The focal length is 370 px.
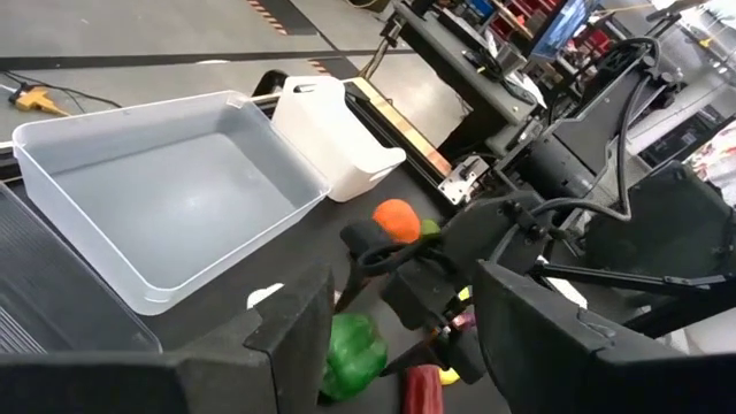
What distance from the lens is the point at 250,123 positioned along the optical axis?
0.498 meters

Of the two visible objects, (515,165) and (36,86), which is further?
(36,86)

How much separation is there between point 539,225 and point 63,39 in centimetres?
209.2

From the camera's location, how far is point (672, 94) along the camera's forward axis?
391mm

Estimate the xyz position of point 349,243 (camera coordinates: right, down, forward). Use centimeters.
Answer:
(-2.2, 3.2, 36.9)

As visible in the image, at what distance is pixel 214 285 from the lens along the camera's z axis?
0.381 m

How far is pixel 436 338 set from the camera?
34.5 cm

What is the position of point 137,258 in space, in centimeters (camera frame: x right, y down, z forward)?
(-22.2, 4.5, 35.2)

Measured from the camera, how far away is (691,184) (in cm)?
158.0

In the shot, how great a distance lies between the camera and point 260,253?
43.6 centimetres

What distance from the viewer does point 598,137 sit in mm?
337

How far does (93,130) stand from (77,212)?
0.110 meters

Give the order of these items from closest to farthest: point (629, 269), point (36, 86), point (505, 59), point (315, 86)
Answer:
point (315, 86) < point (505, 59) < point (36, 86) < point (629, 269)

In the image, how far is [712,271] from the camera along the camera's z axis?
1.618 metres

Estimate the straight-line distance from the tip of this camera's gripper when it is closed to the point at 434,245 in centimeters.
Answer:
20.8

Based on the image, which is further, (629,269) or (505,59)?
(629,269)

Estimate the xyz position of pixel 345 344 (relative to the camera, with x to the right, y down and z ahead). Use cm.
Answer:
(-2.4, 12.5, 34.8)

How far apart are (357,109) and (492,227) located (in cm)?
56.2

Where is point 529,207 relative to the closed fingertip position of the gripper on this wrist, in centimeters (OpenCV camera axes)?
(10.2, -2.1, 15.3)

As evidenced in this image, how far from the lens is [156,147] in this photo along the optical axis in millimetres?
436

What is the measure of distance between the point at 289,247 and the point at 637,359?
436 mm

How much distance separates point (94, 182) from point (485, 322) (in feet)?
1.370

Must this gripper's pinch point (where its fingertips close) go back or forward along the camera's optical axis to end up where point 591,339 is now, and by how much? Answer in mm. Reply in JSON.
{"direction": "back", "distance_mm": 48}

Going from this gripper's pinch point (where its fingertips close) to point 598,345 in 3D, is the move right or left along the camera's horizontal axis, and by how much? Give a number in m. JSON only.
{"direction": "right", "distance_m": 0.027}

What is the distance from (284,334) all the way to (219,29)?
8.973 feet

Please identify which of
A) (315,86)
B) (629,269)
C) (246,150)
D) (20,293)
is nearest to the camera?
(20,293)

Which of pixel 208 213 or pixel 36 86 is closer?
pixel 208 213
